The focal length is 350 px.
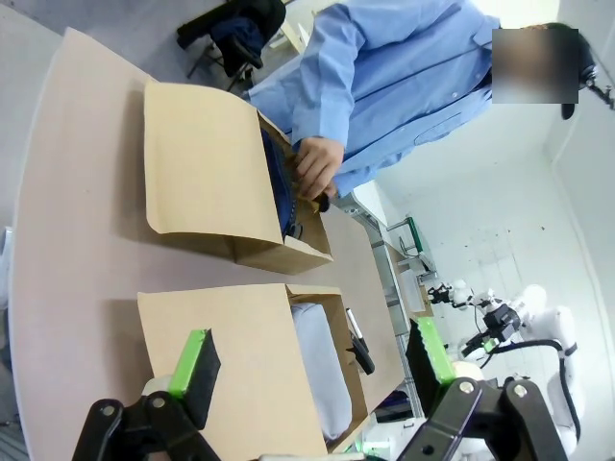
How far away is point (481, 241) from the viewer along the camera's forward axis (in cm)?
320.1

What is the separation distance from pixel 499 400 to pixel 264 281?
481mm

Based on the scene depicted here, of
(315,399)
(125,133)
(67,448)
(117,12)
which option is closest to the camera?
(67,448)

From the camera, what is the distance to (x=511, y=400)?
3.13 inches

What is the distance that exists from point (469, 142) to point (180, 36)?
8.395 ft

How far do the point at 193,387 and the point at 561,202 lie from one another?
3891mm

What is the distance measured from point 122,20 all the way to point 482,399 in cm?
223.7

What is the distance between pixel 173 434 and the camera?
0.08 meters

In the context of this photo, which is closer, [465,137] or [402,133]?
[402,133]

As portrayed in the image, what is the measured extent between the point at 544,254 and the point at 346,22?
129.63 inches

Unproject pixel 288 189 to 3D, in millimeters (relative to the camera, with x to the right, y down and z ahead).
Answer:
(-32, -80, 601)

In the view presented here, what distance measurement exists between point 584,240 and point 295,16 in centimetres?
341.1

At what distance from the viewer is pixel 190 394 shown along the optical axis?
99 mm

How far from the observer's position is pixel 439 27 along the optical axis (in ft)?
1.90

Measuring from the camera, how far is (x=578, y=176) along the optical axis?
2.65 m

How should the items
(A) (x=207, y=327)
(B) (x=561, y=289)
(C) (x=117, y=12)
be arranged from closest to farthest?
(A) (x=207, y=327) < (C) (x=117, y=12) < (B) (x=561, y=289)

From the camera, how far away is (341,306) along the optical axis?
1.917 ft

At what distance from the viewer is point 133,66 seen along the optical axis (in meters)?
0.41

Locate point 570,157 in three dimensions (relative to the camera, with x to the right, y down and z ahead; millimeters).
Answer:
(2627, -776, 2719)

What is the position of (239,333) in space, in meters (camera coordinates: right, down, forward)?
(-0.070, 0.102, 0.347)

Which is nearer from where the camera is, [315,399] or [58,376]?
[58,376]

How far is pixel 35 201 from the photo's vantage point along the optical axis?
24.3 centimetres

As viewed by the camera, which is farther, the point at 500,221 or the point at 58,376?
the point at 500,221
